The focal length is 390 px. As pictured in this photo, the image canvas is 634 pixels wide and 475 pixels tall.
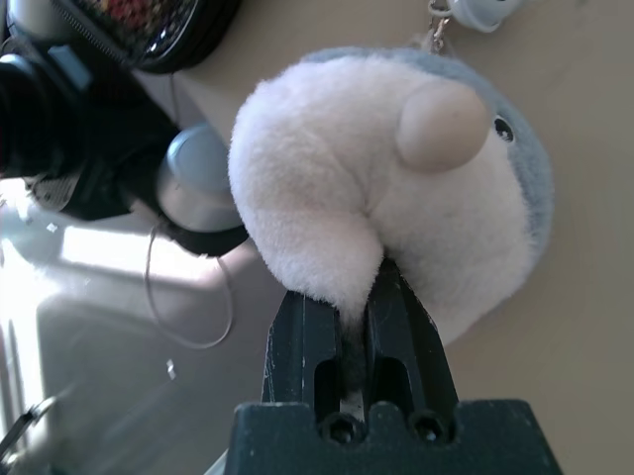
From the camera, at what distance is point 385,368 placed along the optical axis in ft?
0.289
